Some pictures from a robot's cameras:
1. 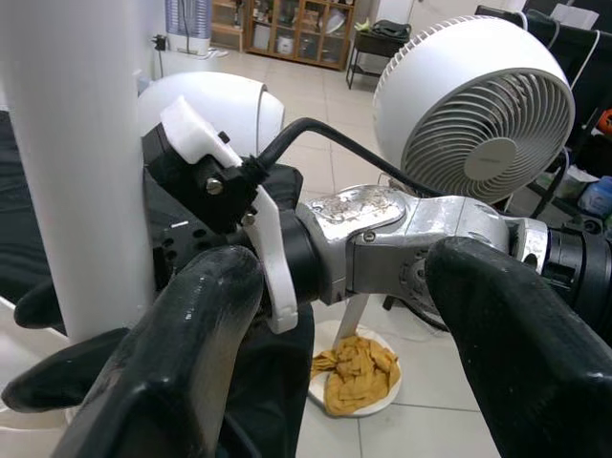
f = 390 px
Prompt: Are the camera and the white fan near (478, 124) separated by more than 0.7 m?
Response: no

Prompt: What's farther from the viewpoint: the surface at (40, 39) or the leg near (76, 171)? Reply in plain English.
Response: Comparing the surface at (40, 39) with the leg near (76, 171), the object at greater depth is the leg near (76, 171).

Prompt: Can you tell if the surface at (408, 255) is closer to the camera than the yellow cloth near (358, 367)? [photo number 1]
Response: yes

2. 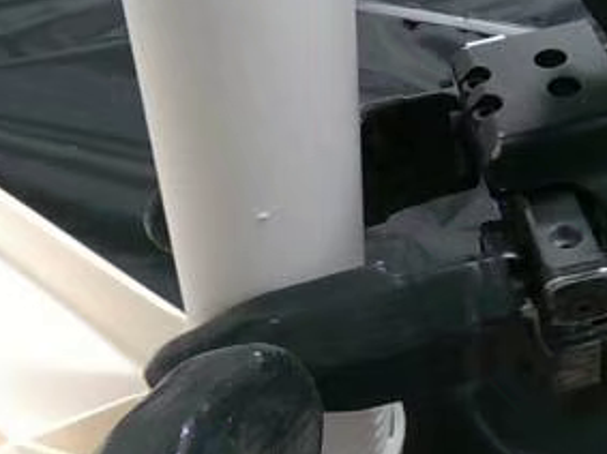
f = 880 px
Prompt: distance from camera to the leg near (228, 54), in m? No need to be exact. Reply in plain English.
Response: The z-distance from the camera to the leg near (228, 54) is 0.15 m.

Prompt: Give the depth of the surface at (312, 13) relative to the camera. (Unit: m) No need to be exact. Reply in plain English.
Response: The camera sees the surface at (312, 13) at a depth of 0.14 m.

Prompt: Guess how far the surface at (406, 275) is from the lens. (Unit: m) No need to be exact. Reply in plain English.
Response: From the lens, the surface at (406, 275) is about 0.15 m away.

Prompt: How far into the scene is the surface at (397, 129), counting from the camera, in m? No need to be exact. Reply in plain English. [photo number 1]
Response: The surface at (397, 129) is at a depth of 0.53 m.

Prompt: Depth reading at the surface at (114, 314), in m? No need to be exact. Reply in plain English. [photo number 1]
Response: The surface at (114, 314) has a depth from the camera of 0.17 m.

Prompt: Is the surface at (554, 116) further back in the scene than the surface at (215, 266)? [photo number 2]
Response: no

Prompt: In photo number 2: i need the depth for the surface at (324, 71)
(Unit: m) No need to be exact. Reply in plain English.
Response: Seen from the camera, the surface at (324, 71) lies at a depth of 0.15 m.

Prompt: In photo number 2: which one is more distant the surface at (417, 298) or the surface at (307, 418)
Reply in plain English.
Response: Between the surface at (417, 298) and the surface at (307, 418), the one lying at greater depth is the surface at (417, 298).

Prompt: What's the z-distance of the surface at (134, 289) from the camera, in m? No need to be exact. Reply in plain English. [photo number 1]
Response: The distance between the camera and the surface at (134, 289) comes out to 0.17 m.

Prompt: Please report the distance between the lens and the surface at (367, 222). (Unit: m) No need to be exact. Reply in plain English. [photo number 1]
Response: The distance from the camera to the surface at (367, 222) is 0.19 m.

